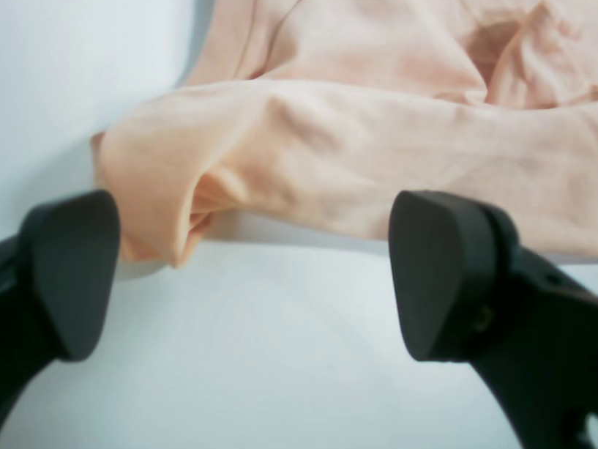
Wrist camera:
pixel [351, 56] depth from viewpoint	21.7 centimetres
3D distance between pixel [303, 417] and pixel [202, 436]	5.2 centimetres
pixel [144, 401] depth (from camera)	19.3 centimetres
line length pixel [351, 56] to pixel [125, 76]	12.1 centimetres
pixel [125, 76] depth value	20.8 centimetres
